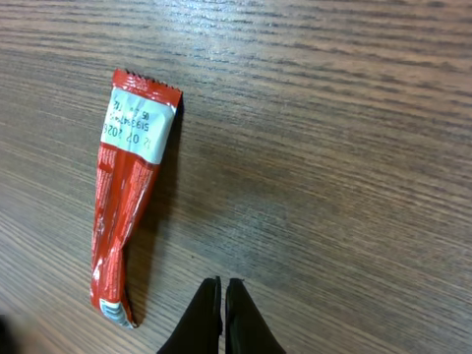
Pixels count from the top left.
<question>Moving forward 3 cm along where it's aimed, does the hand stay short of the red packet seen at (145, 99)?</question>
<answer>Yes</answer>
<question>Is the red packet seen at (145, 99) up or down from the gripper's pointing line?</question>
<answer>Up</answer>
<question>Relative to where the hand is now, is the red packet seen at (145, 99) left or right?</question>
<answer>Left</answer>
